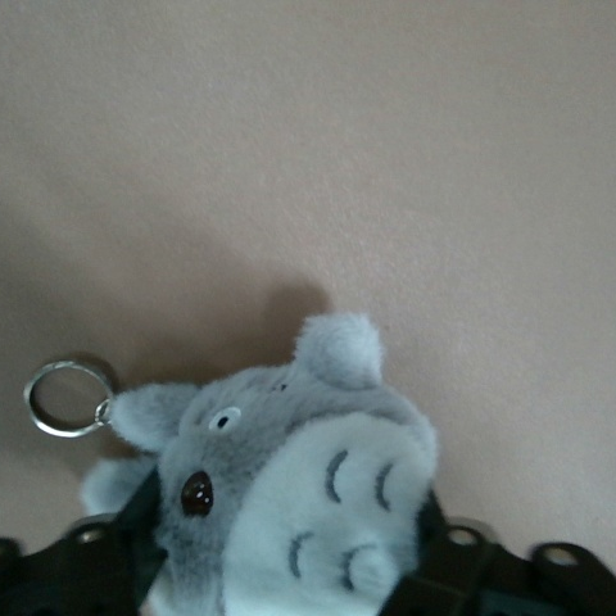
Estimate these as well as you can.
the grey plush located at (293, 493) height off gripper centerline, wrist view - up by 2.5 cm
